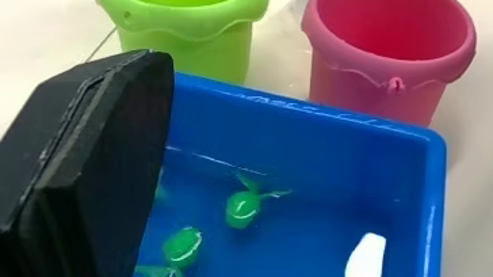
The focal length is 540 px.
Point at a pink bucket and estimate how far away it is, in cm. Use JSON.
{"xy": [363, 8], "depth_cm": 39.2}
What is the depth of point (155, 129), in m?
0.088
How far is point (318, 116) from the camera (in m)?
0.287
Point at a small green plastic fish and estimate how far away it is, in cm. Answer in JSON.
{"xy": [245, 205], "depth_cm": 30.2}
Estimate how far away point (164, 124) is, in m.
0.095
